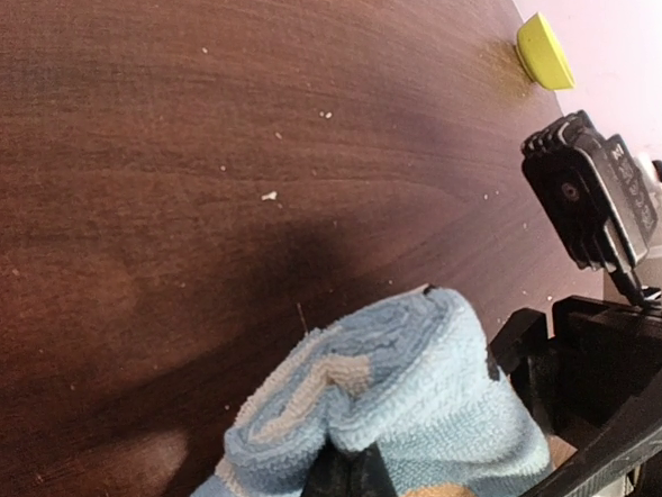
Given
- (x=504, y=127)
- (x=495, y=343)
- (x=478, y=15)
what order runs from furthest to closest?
1. (x=478, y=15)
2. (x=504, y=127)
3. (x=495, y=343)

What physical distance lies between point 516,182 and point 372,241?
0.189 meters

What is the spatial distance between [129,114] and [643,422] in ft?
0.539

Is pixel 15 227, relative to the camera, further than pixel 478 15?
No

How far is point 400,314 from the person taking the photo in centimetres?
8.9

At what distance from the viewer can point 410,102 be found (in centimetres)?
19.0

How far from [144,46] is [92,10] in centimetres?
2.3

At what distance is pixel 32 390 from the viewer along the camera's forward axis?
2.50 inches

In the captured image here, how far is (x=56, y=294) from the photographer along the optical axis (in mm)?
73

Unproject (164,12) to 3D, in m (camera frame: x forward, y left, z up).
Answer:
(0.104, 0.057, 0.080)

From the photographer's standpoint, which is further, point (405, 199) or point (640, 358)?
point (405, 199)

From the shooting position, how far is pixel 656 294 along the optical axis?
0.117 metres

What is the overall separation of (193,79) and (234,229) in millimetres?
51

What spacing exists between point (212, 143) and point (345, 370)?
0.250 ft

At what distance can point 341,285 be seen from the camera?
131 millimetres

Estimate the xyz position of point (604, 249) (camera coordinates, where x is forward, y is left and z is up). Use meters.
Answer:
(0.109, -0.096, 0.000)

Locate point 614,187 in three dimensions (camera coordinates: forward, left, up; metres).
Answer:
(0.094, -0.088, 0.020)

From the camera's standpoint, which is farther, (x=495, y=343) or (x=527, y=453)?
(x=495, y=343)

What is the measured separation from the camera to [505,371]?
0.467 ft

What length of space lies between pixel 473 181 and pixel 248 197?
0.155m

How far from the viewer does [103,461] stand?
0.229ft

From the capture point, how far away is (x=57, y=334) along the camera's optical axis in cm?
7.1

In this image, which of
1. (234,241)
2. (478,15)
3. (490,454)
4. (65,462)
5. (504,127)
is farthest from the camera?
(478,15)
